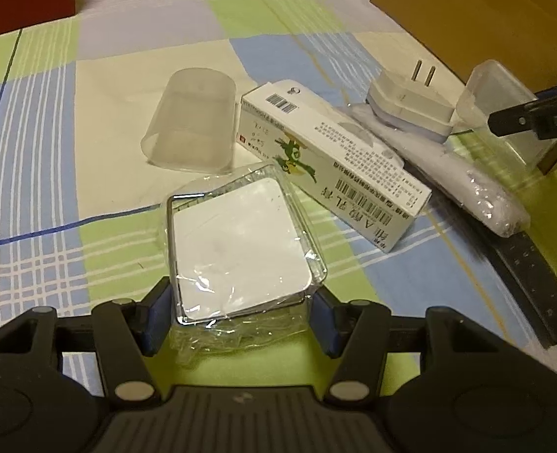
the wrapped white square box at pixel [239, 252] distance from lens: 14.8 centimeters.
the plug adapter at pixel [408, 104] camera range: 24.1 centimeters.
depth at the checked tablecloth at pixel [4, 177]: 19.1 centimeters.
larger camera distance point [233, 379] or the long white carton at pixel [329, 168]: The long white carton at pixel [329, 168].
